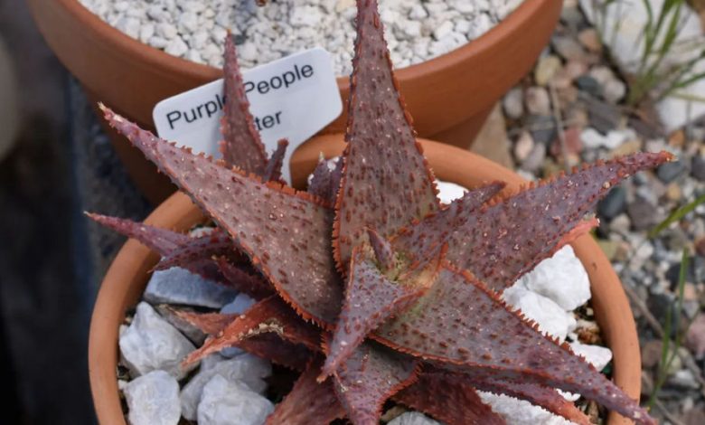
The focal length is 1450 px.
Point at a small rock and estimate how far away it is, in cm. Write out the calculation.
Position in the image: (186, 289)
Edge pixels: (147, 284), (236, 295)
Size in pixels = √((236 - 147)² + (295 - 284)²) = 90 px
Actual size ≈ 2.8 cm
Distance from the camera = focal length · actual size / size in pixels = 1450 · 2.8 / 90 = 45.1 cm
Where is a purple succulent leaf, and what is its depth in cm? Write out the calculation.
Position in the image: (257, 222)
Edge pixels: (101, 105), (342, 293)
Size in pixels = √((342 - 101)² + (293 - 105)²) = 306 px
Actual size ≈ 8.4 cm
Distance from the camera = focal length · actual size / size in pixels = 1450 · 8.4 / 306 = 39.8 cm
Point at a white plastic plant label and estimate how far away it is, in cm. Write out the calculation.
Position in the image: (271, 105)
Edge pixels: (157, 128), (336, 89)
Size in pixels = √((336 - 157)² + (128 - 89)²) = 183 px
Actual size ≈ 6.0 cm
Distance from the camera = focal length · actual size / size in pixels = 1450 · 6.0 / 183 = 47.5 cm
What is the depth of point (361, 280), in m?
0.384
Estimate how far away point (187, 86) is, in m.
0.479
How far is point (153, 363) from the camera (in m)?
0.446
